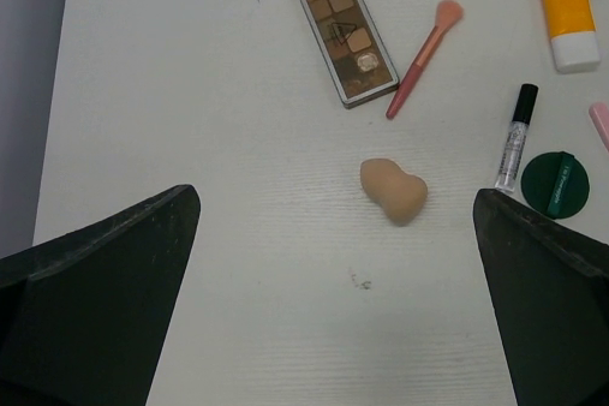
Should you shift left or right to be lined up with the pink brush at (449, 13)?
Right.
How much more forward travel do the fingers need to be level with the pink brush at (449, 13)? (Unit: metres)
0.259 m.
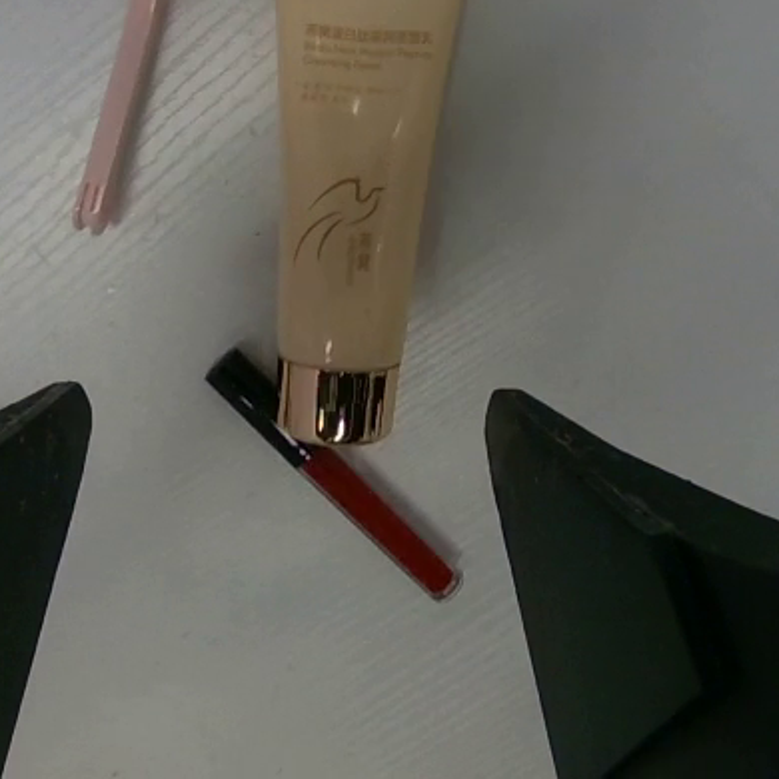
Should you shift left or right to be lined up with the pink brush at (98, 190)?
Left.
How much more forward travel do the fingers need to be level with the pink brush at (98, 190)? (Unit: metres)
0.077 m.
